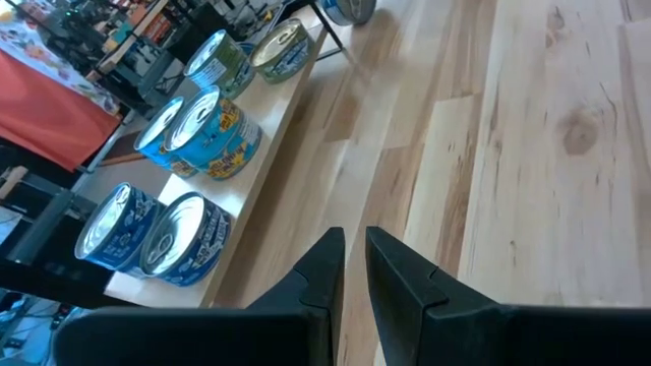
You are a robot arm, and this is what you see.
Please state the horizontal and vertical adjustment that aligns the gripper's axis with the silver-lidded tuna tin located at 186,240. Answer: Left by 129 millimeters, then down by 81 millimeters.
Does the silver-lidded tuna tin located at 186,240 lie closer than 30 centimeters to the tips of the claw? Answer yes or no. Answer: Yes.
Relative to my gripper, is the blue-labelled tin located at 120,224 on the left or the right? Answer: Left.
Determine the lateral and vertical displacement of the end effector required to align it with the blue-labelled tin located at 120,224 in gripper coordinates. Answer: Left by 210 millimeters, then down by 86 millimeters.
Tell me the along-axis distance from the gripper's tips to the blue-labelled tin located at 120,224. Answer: Approximately 186 millimeters.
